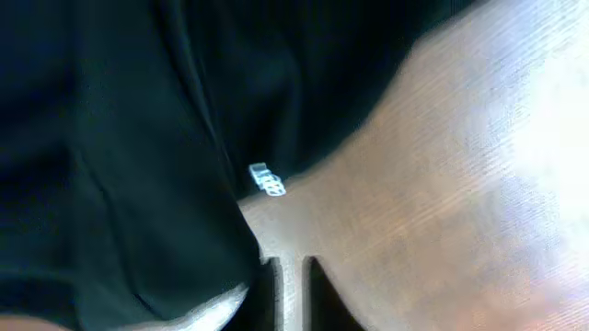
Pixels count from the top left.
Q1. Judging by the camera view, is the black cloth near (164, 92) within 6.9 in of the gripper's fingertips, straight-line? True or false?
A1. True.

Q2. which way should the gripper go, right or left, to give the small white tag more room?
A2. Right.

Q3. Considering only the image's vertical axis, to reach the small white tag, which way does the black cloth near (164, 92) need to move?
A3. Down.

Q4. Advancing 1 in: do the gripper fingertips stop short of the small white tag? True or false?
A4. True.

